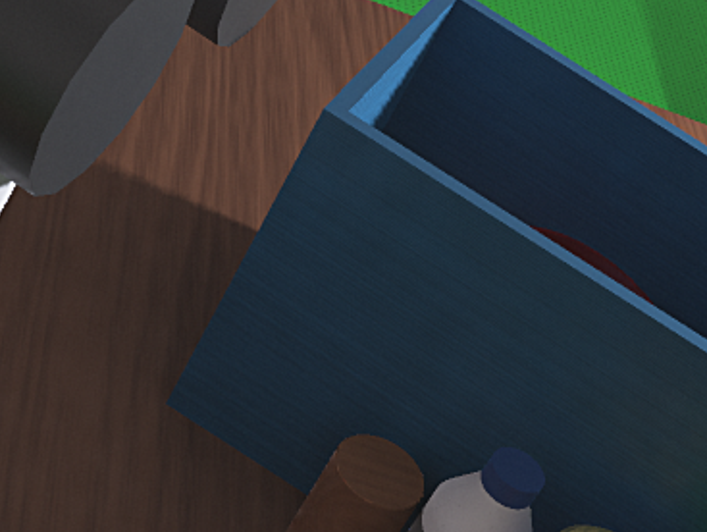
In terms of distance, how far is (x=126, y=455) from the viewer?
1.022 metres

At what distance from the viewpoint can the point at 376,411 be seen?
101.2 centimetres

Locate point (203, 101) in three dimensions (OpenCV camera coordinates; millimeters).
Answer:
(-105, -116, 1308)

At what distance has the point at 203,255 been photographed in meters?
1.179

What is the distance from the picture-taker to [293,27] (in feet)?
4.712

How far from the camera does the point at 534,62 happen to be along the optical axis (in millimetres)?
1093

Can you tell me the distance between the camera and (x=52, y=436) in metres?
1.010

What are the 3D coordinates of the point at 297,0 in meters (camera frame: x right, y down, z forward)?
(-0.044, -0.210, 1.470)

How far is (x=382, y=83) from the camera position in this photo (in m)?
1.006

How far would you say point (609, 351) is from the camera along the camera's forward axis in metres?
0.942

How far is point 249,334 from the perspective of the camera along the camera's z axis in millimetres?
1019
